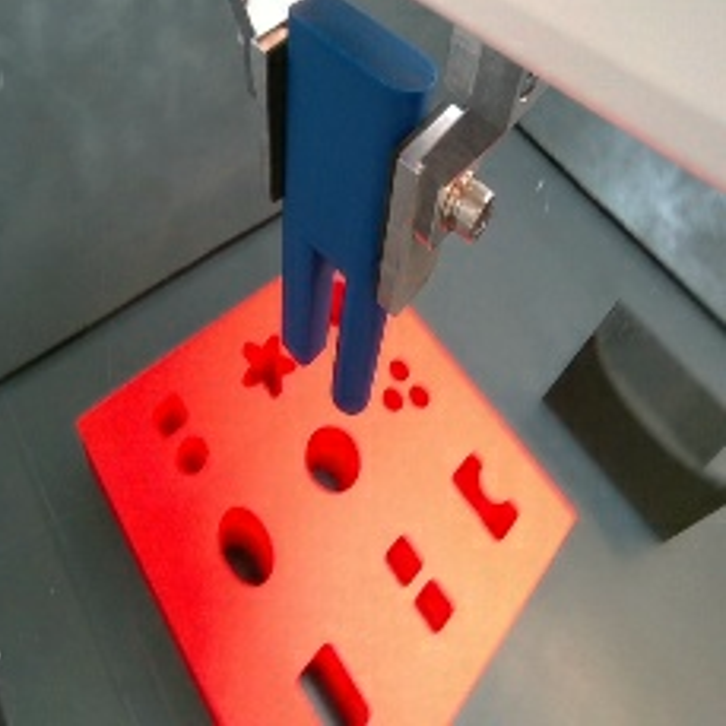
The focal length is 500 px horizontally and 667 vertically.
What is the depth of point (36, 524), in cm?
31.5
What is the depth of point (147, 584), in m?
0.308
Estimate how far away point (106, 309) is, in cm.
38.7
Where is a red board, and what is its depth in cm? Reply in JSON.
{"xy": [305, 559], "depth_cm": 28.4}
